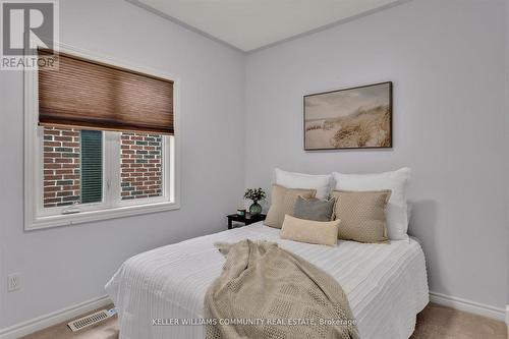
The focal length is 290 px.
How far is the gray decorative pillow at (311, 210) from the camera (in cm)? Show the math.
Edge pixels: (293, 208), (333, 211)
True span ≈ 34.6 cm
Span in pixels = √((333 - 293)² + (211 - 208)²) = 40 px
Distance from the camera = focal length × true span / span in pixels = 290 × 34.6 / 40 = 250.8 cm
